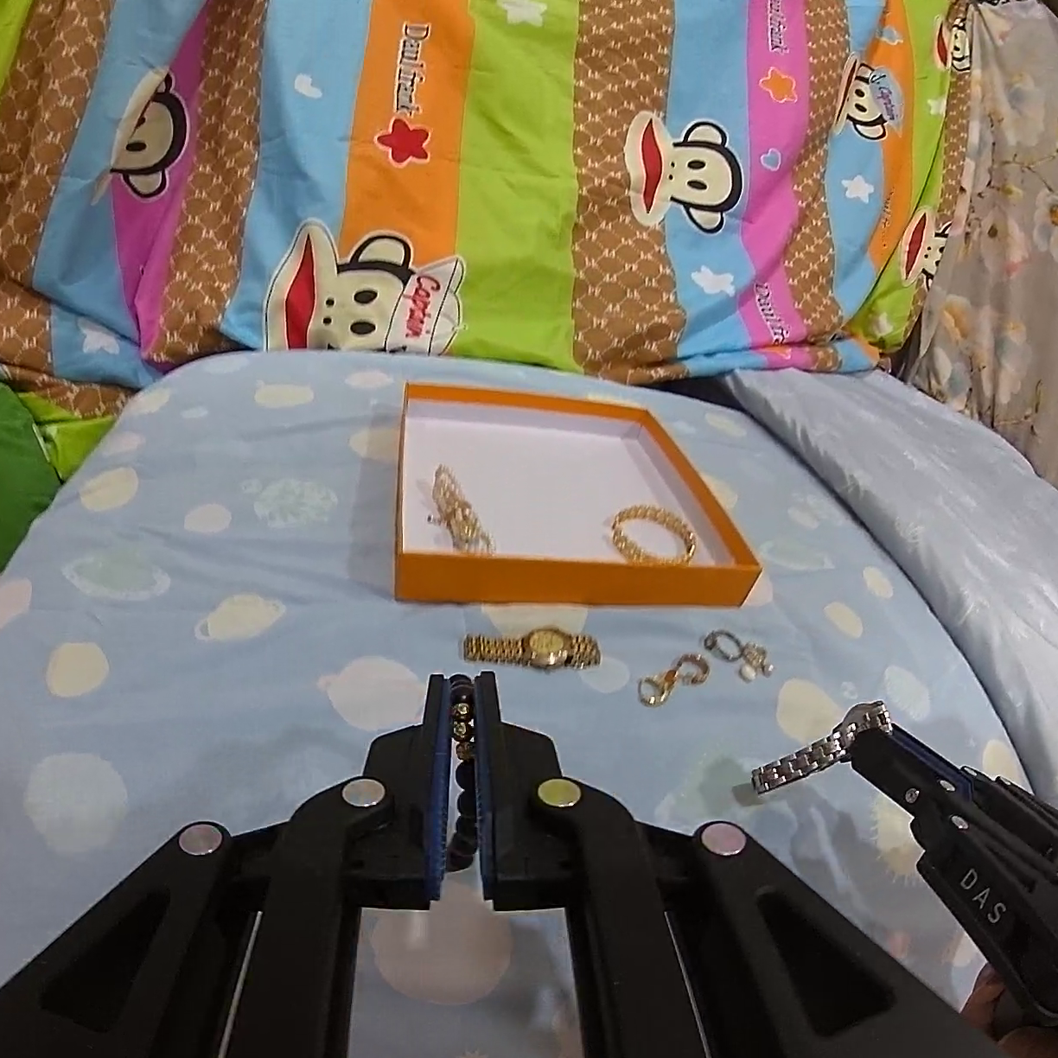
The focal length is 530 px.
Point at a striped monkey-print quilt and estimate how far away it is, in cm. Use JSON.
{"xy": [462, 207], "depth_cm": 51.9}
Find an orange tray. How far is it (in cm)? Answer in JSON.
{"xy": [574, 587], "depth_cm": 26.3}
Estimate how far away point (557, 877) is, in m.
0.07
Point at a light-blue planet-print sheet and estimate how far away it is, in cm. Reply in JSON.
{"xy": [159, 595], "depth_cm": 24.1}
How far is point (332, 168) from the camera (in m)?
0.45
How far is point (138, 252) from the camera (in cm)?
48.4
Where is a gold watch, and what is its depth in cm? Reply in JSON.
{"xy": [532, 649], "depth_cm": 24.5}
